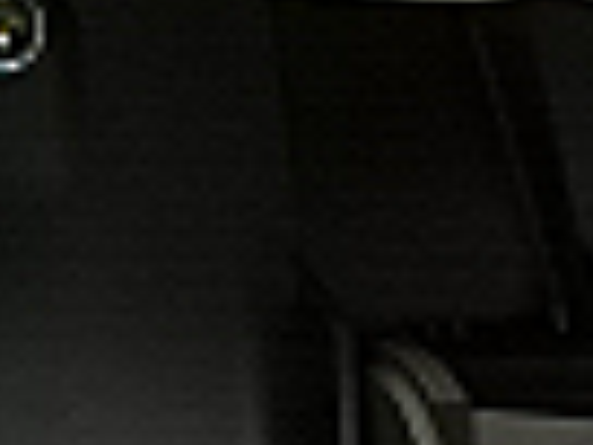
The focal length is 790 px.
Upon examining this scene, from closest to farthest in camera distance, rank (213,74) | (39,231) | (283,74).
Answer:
(39,231) < (213,74) < (283,74)

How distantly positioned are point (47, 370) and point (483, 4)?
0.410 metres

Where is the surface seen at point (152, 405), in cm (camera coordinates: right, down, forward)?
(-7.5, 9.6, 41.4)

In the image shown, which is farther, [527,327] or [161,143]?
[527,327]

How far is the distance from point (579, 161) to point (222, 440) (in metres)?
0.303

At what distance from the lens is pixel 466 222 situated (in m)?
0.550

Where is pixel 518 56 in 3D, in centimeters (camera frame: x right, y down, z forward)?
(15.0, -11.6, 58.3)

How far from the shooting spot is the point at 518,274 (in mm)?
551

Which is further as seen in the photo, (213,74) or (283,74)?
(283,74)

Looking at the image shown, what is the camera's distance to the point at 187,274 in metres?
0.440

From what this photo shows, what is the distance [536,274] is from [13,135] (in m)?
0.345

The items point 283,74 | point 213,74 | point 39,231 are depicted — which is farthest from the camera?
point 283,74

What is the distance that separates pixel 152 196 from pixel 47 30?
115mm

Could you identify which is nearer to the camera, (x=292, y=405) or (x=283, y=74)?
(x=292, y=405)

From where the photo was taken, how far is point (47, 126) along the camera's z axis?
433 millimetres

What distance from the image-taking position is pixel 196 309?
435mm

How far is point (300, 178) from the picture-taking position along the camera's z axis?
1.685 feet

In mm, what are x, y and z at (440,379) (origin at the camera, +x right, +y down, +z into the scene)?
(64, 72, 392)

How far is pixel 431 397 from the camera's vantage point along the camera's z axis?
1.266 feet

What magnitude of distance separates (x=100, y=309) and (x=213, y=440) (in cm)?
9.0

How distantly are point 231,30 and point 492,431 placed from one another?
0.883ft

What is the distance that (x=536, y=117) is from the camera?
1.874ft

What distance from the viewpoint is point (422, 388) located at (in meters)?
0.390
